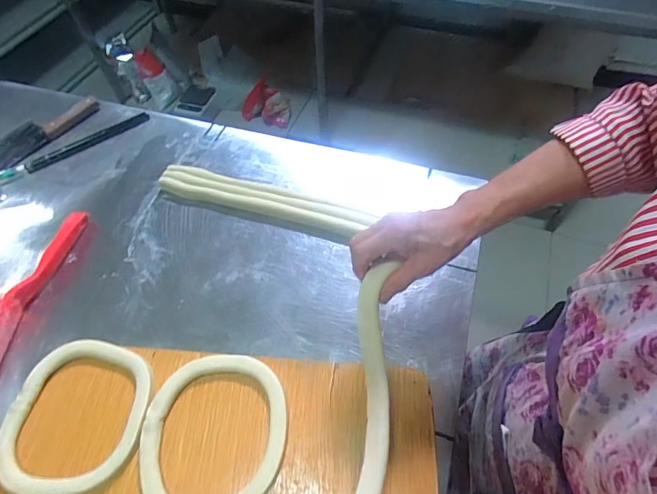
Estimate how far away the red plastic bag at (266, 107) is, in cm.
163.7
